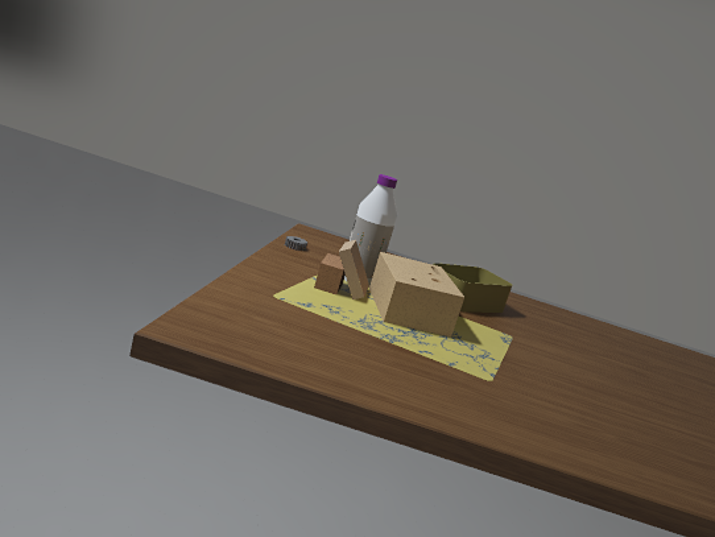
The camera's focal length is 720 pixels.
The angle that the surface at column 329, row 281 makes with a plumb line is 0 deg.
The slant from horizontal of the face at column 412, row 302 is 90 deg.
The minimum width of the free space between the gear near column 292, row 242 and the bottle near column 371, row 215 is 0.10 m.
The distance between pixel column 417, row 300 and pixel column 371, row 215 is 0.18 m.
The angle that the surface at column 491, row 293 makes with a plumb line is 0 deg.
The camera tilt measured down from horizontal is 15 deg.
